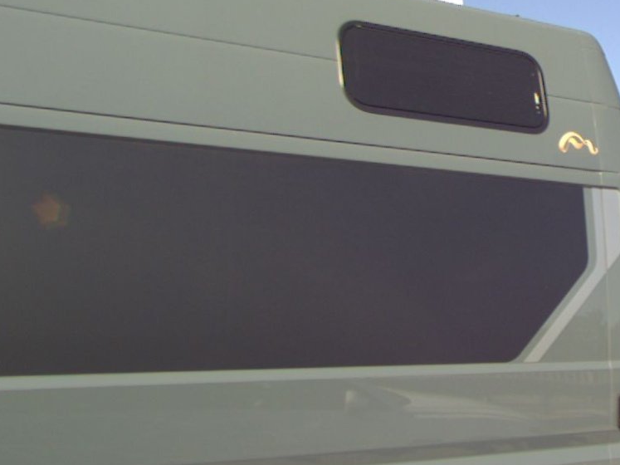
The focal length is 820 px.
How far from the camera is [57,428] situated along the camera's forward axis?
242 centimetres

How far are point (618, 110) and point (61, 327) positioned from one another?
2187 mm

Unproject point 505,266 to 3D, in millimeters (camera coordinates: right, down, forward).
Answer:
(703, 108, 2906)

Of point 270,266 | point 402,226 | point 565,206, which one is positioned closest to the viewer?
point 270,266

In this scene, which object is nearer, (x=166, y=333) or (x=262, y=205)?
(x=166, y=333)

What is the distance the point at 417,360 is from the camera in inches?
108

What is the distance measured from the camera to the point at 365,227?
2.82 meters

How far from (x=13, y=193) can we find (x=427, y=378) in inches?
51.6

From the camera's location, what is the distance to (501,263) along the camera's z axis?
291 centimetres

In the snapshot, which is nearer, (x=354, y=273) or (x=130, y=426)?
(x=130, y=426)

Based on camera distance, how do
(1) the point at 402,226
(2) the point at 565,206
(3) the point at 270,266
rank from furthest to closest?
1. (2) the point at 565,206
2. (1) the point at 402,226
3. (3) the point at 270,266

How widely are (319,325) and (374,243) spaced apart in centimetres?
34

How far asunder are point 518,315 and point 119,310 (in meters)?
1.36

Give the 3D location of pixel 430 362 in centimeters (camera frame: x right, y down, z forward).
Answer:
(41, 43, 280)

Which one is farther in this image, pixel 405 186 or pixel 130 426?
pixel 405 186

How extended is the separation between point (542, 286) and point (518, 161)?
0.46 meters

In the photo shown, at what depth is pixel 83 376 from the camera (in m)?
2.49

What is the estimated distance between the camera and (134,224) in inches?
103

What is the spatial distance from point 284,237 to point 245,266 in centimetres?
14

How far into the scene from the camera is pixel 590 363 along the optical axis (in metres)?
2.96

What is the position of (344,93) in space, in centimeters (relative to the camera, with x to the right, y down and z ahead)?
(13, -45, 288)

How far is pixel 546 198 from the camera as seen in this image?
298 centimetres

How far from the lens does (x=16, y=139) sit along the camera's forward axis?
8.38ft
